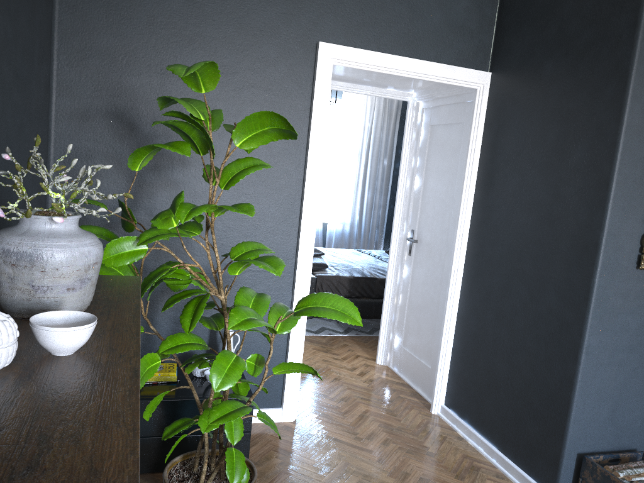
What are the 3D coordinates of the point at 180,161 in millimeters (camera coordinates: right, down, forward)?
(-773, -484, 3053)

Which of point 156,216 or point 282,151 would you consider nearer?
point 156,216

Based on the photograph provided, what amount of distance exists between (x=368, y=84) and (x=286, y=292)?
178 centimetres

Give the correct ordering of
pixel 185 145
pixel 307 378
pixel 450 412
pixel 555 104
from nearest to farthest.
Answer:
pixel 185 145 → pixel 555 104 → pixel 450 412 → pixel 307 378

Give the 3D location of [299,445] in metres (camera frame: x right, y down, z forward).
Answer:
(-0.13, 1.12, 3.19)

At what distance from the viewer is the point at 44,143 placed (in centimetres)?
271

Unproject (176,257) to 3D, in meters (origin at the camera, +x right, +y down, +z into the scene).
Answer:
(-0.55, 0.03, 2.09)

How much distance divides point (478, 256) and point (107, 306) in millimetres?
2607

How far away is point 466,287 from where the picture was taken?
11.9ft

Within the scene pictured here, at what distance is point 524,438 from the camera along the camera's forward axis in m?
3.02

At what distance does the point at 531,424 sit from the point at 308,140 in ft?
6.52

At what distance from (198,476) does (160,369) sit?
31.2 inches

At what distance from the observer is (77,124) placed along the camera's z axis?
9.41 ft

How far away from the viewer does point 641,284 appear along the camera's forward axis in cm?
271

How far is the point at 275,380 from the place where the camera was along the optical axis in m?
3.44

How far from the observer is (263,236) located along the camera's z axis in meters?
3.26

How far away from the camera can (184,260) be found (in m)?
3.15

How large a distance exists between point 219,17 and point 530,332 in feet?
7.82

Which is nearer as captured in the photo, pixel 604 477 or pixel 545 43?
pixel 604 477

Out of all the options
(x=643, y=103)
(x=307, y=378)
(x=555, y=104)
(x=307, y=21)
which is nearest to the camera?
(x=643, y=103)

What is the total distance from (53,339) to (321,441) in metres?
2.50

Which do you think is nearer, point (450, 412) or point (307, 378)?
point (450, 412)

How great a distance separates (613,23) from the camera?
2.60 metres
